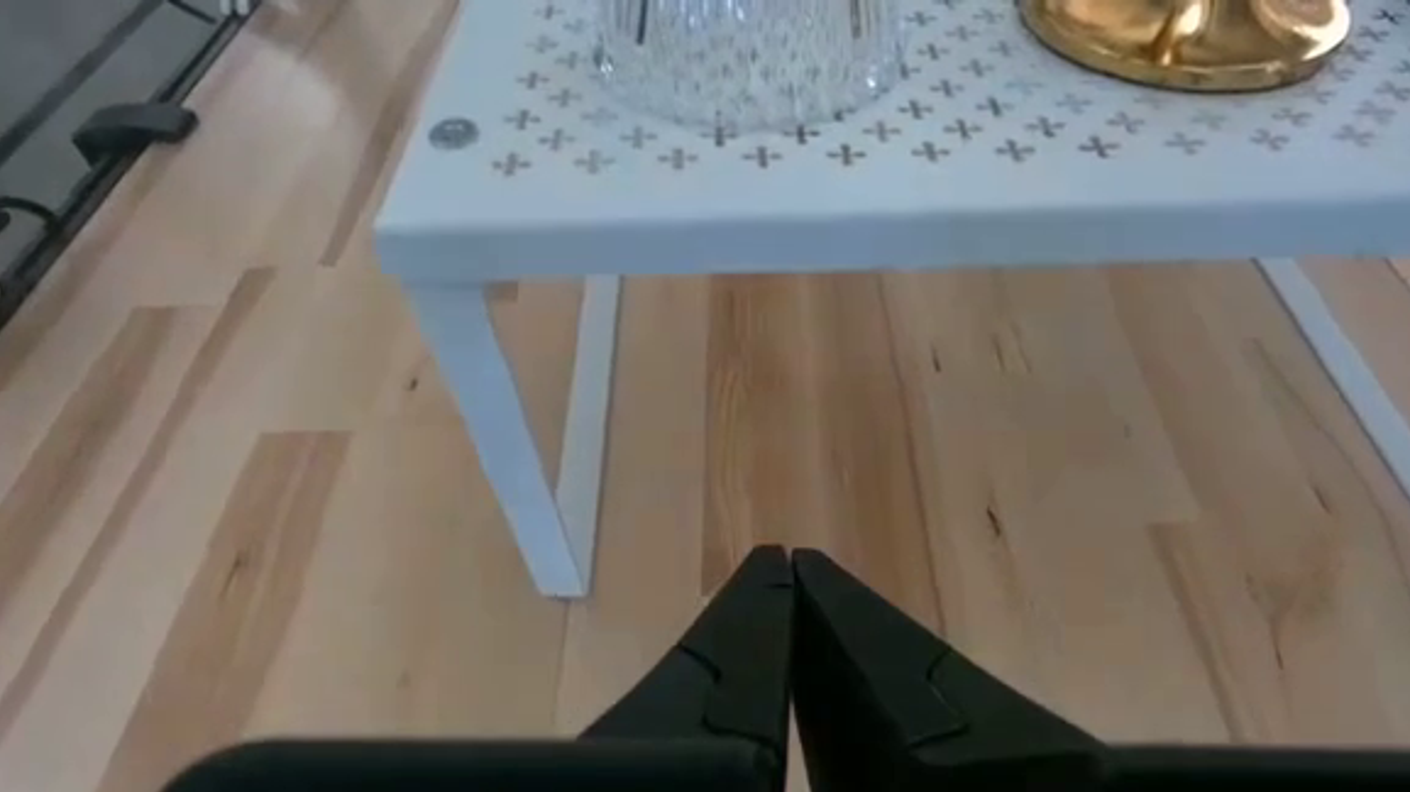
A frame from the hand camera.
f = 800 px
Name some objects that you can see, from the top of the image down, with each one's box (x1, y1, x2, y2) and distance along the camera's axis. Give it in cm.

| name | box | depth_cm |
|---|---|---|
| clear glass vase | [596, 0, 902, 132] | 16.5 |
| black object | [73, 103, 198, 166] | 42.8 |

